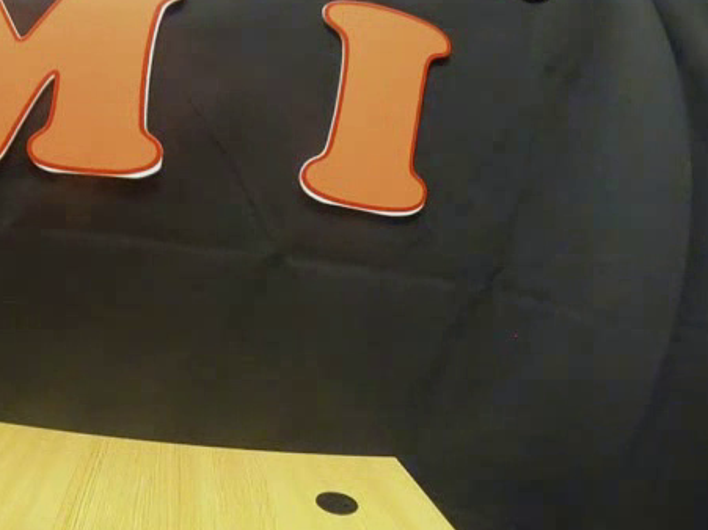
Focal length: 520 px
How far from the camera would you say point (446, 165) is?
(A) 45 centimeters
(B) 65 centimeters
(B) 65 centimeters
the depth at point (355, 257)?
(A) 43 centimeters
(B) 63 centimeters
(B) 63 centimeters
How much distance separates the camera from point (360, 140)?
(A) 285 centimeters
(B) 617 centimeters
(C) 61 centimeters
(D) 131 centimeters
(C) 61 centimeters
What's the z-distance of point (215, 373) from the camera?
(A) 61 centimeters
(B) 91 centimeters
(A) 61 centimeters
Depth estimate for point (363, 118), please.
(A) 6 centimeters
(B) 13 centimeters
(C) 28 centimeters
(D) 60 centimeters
(D) 60 centimeters
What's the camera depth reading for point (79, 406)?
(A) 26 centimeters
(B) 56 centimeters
(B) 56 centimeters
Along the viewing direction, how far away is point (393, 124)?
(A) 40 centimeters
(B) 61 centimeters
(B) 61 centimeters
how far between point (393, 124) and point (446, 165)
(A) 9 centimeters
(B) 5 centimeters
(A) 9 centimeters
